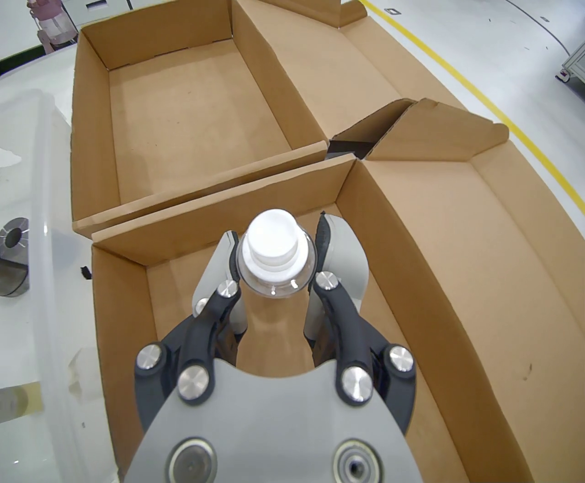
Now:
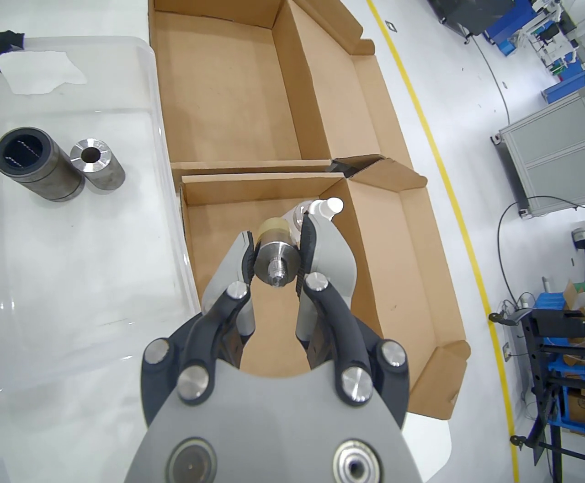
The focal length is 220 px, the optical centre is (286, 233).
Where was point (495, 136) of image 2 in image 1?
[561, 73]
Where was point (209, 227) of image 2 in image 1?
[176, 291]
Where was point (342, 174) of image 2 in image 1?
[351, 156]
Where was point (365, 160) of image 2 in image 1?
[383, 121]
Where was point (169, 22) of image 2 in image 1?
[122, 76]
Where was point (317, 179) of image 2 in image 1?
[313, 174]
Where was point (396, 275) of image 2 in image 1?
[515, 301]
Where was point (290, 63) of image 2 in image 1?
[253, 56]
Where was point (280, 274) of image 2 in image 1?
moved
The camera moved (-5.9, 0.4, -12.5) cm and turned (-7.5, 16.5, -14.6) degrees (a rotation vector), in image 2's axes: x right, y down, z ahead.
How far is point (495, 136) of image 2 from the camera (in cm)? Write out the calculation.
Match in image 1: (561, 73)
Lens distortion: too large to triangulate
Depth by eye ≈ 208.6 cm
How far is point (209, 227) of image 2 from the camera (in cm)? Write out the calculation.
Match in image 1: (176, 291)
Lens distortion: small
With the camera's turn undone = (176, 291) rotated by (7.5, -16.5, 14.6) degrees = (74, 226)
Shift in x = 74 − 209 = -135 px
Pixels from centre = 74 − 286 = -212 px
Depth = (focal length × move right − pixels from centre × move ahead) / shift = (220 × (-5.9) − (-212) × (-12.5)) / (-135) = (-1298 − 2650) / (-135) = -3948 / (-135) = 29.2 cm
